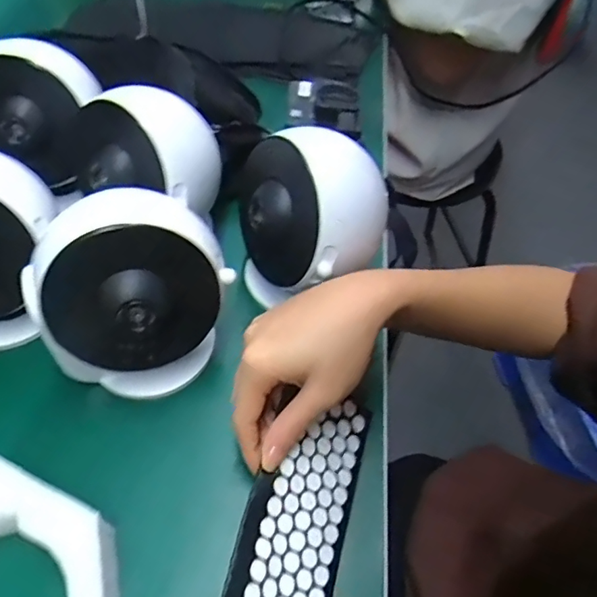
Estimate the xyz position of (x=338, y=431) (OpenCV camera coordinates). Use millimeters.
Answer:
(24, 80, 311)

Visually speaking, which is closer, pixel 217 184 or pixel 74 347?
pixel 74 347

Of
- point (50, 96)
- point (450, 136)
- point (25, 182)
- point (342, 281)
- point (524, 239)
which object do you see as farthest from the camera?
point (524, 239)

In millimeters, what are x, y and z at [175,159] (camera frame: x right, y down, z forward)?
(-81, -92, 339)

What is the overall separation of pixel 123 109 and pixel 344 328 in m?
0.201

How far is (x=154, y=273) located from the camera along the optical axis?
28.7 centimetres

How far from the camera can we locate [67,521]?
0.263 m

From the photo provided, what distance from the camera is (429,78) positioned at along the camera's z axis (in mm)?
694

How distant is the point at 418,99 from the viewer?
2.489 ft

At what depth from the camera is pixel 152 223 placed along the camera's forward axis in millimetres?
273

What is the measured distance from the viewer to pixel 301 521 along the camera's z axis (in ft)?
0.912

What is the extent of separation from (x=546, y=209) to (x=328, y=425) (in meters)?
1.293

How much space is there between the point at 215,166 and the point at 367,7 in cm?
40.6

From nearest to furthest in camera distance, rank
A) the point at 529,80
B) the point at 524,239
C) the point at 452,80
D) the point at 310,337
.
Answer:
the point at 310,337, the point at 452,80, the point at 529,80, the point at 524,239

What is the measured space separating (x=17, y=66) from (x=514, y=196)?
120.1cm

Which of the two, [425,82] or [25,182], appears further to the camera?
[425,82]

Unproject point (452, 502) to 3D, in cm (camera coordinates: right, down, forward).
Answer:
(12.9, 17.1, 43.3)

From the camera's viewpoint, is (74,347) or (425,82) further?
(425,82)

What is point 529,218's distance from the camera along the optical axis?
1397 millimetres

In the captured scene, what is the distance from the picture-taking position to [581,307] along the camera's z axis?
32.5 centimetres

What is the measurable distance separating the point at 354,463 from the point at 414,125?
655 millimetres

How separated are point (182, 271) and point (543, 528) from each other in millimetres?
312

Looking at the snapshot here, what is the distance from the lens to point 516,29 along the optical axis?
641 mm
